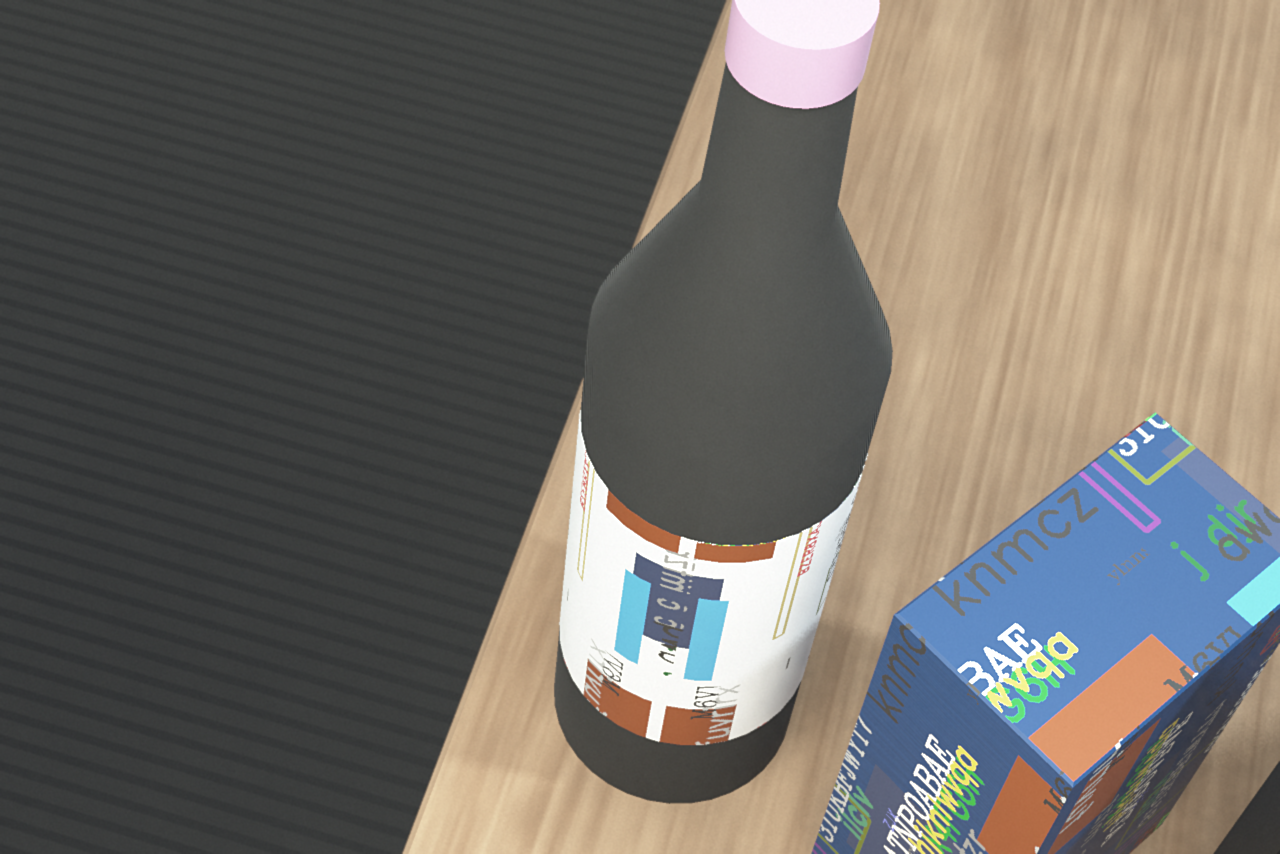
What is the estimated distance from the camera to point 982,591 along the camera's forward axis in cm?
53.1

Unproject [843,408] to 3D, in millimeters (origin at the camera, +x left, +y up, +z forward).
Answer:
(-49, 4, 514)

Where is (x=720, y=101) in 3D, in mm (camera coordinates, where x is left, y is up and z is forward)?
(-17, 70, 463)

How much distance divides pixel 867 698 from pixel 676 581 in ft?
0.191

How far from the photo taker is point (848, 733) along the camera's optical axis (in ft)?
2.239

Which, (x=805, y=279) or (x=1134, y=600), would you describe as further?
(x=1134, y=600)

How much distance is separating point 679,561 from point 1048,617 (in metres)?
0.094

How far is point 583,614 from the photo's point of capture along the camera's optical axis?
0.607 m

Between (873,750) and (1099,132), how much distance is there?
14.09 inches

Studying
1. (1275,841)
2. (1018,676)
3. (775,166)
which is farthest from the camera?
(1275,841)

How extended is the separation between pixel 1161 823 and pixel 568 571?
208 millimetres

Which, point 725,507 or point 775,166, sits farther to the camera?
point 725,507

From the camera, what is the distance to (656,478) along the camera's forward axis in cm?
52.7

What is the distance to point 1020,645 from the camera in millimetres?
523

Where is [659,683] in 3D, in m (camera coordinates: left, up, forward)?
(-0.005, -0.072, 0.604)

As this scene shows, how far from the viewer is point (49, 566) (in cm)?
153.6

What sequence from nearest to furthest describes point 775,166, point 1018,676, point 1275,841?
point 775,166 → point 1018,676 → point 1275,841

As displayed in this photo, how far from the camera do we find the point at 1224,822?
675 millimetres

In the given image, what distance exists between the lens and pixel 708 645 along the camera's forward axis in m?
0.583

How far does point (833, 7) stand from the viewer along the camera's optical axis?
1.441ft

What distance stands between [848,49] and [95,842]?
111.8cm

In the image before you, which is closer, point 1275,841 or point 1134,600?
point 1134,600

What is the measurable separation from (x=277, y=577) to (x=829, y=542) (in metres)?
1.031
